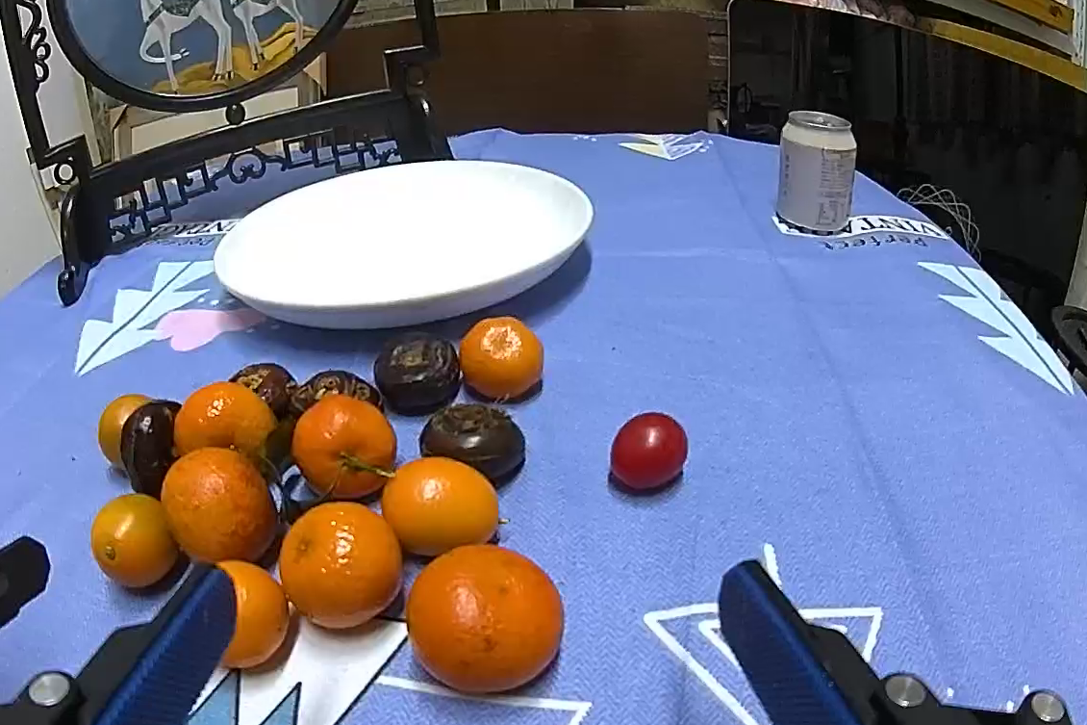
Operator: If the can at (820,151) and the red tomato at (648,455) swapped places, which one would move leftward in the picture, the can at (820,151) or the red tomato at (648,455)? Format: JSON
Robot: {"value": "the can"}
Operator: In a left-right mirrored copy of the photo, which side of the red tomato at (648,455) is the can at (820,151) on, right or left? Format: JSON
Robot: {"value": "left"}
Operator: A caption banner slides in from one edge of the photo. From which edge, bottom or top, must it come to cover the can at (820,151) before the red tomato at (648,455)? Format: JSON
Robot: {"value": "top"}
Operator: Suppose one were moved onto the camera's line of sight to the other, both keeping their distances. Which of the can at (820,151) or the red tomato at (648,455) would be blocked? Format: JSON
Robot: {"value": "the can"}
